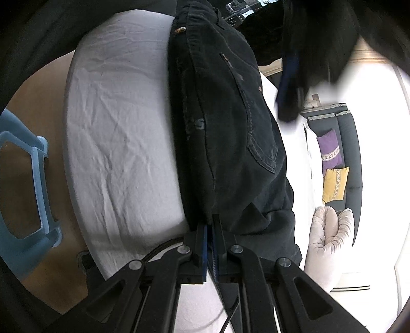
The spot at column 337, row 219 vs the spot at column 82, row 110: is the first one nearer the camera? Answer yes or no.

No.

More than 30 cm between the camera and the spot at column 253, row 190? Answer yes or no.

No.

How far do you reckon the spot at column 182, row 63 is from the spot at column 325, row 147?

160.7 cm.

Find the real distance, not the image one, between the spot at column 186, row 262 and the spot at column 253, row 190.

11.1 cm.

